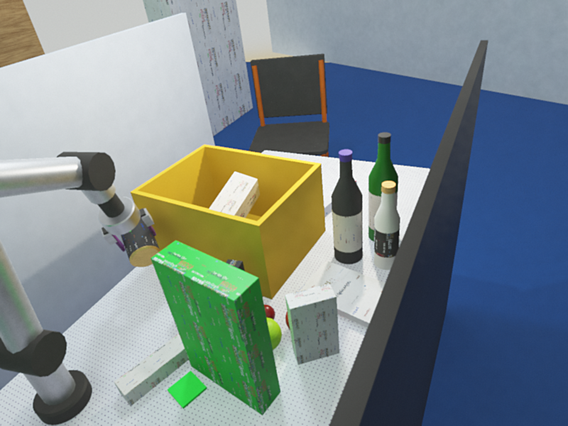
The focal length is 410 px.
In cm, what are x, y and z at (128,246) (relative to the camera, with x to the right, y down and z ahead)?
(-37.3, 8.1, 98.3)

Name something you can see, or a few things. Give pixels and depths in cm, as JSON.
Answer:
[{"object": "box", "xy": [313, 323], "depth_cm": 77.4}, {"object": "bottle", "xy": [386, 228], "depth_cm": 96.0}, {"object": "tile", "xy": [187, 389], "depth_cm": 80.4}, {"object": "book", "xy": [348, 291], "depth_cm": 95.4}]

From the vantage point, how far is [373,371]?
1.087 feet

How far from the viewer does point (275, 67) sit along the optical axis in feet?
7.655

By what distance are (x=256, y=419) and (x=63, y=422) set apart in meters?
0.369

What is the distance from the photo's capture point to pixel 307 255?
1.109m

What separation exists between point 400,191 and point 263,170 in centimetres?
46.4

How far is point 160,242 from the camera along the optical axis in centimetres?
111.3

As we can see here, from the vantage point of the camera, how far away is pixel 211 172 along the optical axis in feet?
4.245

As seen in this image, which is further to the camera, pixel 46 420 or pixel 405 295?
pixel 46 420

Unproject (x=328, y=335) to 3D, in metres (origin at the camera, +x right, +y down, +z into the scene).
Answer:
(0.087, 0.240, 0.803)

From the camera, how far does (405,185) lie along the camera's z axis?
1.352 metres

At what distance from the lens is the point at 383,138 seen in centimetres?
97.4

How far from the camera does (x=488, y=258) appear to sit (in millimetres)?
2008

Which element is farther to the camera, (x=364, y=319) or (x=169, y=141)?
(x=169, y=141)

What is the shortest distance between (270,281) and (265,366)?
0.276 meters

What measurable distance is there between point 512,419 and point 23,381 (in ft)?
4.712
